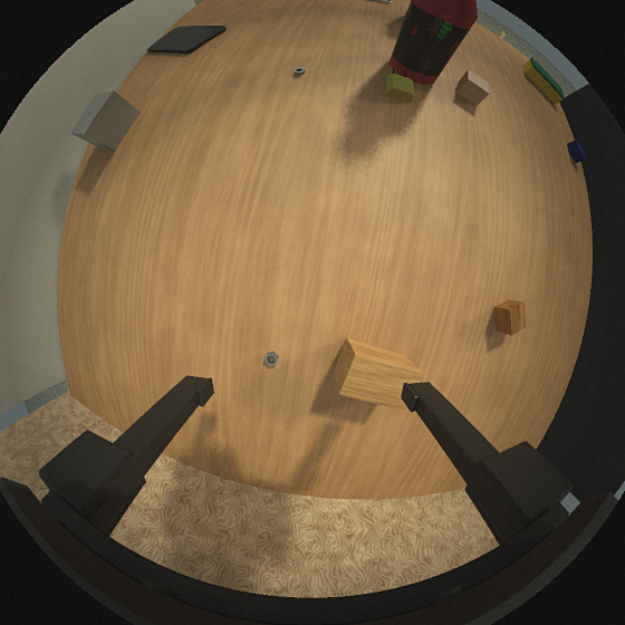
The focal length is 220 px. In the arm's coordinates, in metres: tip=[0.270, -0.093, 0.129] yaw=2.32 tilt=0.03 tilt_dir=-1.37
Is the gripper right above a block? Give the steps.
Block: pixel (374, 374)
Going straight down, the gripper lands at: (310, 348)
Offset right in the image: about 0.041 m
Offset up in the image: about -0.004 m
Image right, in the arm's axes = (cos(yaw), sin(yaw)) = (cos(2.32), sin(2.32)) = (-0.681, 0.732)
Image up, in the arm's axes = (-sin(yaw), cos(yaw)) = (-0.732, -0.681)
Move = offset right * image right + offset up * image up = 0.041 * (-0.681, 0.732) + (-0.004) * (-0.732, -0.681) = (-0.025, 0.033) m
New position = tip + move = (0.270, -0.093) + (-0.025, 0.033) = (0.245, -0.060) m
Length of the move = sqrt((-0.025)^2 + 0.033^2) = 0.041 m
Lined up (within 0.02 m)? 0.041 >= 0.02, so no
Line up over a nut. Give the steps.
Nut: pixel (268, 361)
Going straight down, the gripper lands at: (310, 348)
Offset right in the image: about -0.033 m
Offset up in the image: about -0.010 m
Image right, in the arm's axes = (cos(yaw), sin(yaw)) = (cos(2.32), sin(2.32)) = (-0.681, 0.732)
Image up, in the arm's axes = (-sin(yaw), cos(yaw)) = (-0.732, -0.681)
Move = offset right * image right + offset up * image up = -0.033 * (-0.681, 0.732) + (-0.010) * (-0.732, -0.681) = (0.030, -0.017) m
New position = tip + move = (0.270, -0.093) + (0.030, -0.017) = (0.300, -0.110) m
Length of the move = sqrt(0.030^2 + (-0.017)^2) = 0.034 m
Lined up before moving (within 0.02 m)? 0.034 >= 0.02, so no
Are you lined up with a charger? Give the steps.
Charger: pixel (400, 87)
Going straight down, the gripper lands at: (310, 348)
Offset right in the image: about 0.074 m
Offset up in the image: about 0.243 m
Image right, in the arm's axes = (cos(yaw), sin(yaw)) = (cos(2.32), sin(2.32)) = (-0.681, 0.732)
Image up, in the arm's axes = (-sin(yaw), cos(yaw)) = (-0.732, -0.681)
Move = offset right * image right + offset up * image up = 0.074 * (-0.681, 0.732) + 0.243 * (-0.732, -0.681) = (-0.228, -0.111) m
New position = tip + move = (0.270, -0.093) + (-0.228, -0.111) = (0.042, -0.204) m
Length of the move = sqrt((-0.228)^2 + (-0.111)^2) = 0.254 m
Lined up (within 0.02 m)? 0.254 >= 0.02, so no
